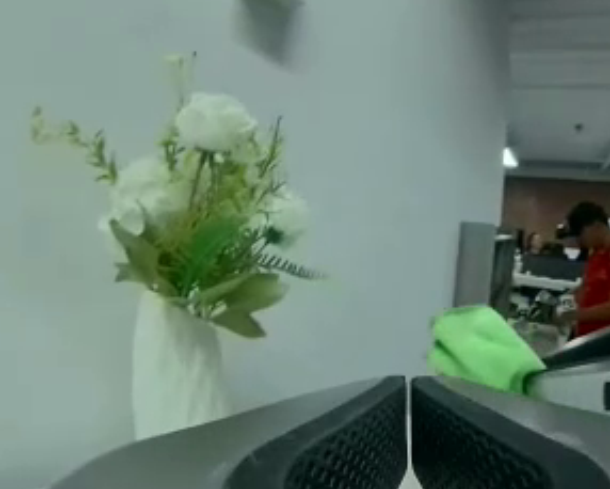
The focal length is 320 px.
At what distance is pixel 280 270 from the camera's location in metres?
0.286

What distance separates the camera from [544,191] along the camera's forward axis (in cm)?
366.6

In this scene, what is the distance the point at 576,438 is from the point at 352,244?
561 millimetres

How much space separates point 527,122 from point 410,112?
343.0cm

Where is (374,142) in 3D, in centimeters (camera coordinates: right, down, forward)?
(13.3, -20.7, 62.0)

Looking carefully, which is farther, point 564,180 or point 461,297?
point 564,180

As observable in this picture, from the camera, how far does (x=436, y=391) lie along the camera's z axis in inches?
3.55

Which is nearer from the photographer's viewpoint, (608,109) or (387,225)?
(387,225)

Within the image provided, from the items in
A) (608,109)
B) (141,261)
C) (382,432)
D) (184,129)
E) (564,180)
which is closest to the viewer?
(382,432)

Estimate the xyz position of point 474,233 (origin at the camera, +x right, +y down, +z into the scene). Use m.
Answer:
(0.641, -0.036, 1.116)

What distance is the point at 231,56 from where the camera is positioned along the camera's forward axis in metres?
0.369

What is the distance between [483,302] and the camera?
1.092 metres

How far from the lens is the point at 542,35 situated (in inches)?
67.66

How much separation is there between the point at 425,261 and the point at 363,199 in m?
0.391

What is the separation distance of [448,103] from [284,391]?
940mm

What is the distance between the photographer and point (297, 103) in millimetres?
459

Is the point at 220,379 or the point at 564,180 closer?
the point at 220,379

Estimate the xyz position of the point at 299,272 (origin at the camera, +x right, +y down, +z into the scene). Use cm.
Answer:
(-0.5, 2.6, 31.0)

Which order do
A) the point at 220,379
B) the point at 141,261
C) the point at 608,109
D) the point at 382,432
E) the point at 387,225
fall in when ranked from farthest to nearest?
the point at 608,109, the point at 387,225, the point at 220,379, the point at 141,261, the point at 382,432

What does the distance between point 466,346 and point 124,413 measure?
0.349 m

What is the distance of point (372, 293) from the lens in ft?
2.246

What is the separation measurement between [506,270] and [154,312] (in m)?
1.625

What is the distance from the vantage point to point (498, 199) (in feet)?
5.577
